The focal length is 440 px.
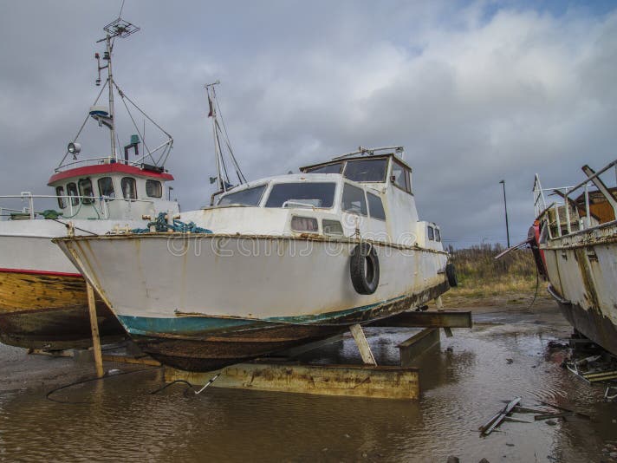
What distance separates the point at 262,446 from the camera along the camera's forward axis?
14.3ft

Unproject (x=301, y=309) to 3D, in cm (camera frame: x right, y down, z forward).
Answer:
(-9, 97, 541)

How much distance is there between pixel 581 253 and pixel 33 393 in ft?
26.9

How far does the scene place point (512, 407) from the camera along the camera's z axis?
16.7ft

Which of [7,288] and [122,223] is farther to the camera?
[122,223]

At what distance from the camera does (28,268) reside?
8.00m

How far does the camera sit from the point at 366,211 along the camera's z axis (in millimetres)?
7220

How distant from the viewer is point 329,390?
5.71 metres

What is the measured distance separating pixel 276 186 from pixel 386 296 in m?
2.49

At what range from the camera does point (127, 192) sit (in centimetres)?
1144

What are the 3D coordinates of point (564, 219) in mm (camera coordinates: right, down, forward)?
(5652, -258, 9834)

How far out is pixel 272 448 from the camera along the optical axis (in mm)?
4290

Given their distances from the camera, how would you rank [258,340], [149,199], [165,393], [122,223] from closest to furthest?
[258,340] < [165,393] < [122,223] < [149,199]

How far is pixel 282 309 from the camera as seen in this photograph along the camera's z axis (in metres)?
5.24

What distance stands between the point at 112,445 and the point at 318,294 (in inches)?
110

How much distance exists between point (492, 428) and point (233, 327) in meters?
2.94

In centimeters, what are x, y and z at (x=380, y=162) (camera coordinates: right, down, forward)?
(139, -133, 849)

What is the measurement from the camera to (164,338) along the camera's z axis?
16.5 ft

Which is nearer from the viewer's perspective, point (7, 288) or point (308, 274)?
point (308, 274)

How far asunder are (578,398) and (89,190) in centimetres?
1112

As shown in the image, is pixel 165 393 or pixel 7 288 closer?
pixel 165 393

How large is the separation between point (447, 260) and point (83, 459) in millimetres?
9487

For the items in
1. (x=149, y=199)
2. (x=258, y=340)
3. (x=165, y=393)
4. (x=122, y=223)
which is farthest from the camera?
(x=149, y=199)
